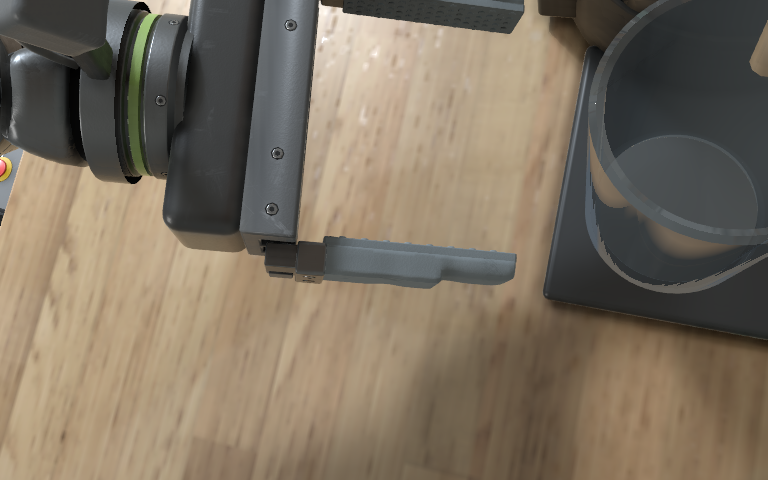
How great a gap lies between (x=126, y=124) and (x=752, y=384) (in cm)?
31.0

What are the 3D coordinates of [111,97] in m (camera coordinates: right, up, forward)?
(-0.093, 0.049, 0.242)

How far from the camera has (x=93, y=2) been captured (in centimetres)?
18.7

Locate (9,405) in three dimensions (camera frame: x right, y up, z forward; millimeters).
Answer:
(-236, -104, 445)

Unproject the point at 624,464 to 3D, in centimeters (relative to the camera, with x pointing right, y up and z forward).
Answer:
(12.0, -11.2, 35.3)

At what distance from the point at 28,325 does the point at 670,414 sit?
0.387 metres

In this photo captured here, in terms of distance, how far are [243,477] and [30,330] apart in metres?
0.174

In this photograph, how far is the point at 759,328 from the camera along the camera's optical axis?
1.121 ft

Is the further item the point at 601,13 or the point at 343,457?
the point at 343,457

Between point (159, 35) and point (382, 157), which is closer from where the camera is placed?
point (159, 35)

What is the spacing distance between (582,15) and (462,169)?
0.105 m

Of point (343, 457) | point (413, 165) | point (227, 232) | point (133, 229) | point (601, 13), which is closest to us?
point (227, 232)

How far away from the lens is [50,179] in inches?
18.61

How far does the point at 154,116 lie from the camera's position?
0.248 metres

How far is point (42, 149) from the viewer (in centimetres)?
25.1

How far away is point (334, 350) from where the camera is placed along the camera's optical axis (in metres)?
0.401

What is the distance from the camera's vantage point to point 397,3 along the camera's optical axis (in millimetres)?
293

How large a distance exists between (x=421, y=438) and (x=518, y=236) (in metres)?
0.122

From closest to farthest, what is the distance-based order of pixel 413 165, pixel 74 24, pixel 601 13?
pixel 74 24 → pixel 601 13 → pixel 413 165

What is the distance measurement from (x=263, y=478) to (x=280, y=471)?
0.011 meters

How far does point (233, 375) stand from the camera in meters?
0.413

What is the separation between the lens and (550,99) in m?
0.401

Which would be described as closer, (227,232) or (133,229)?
(227,232)
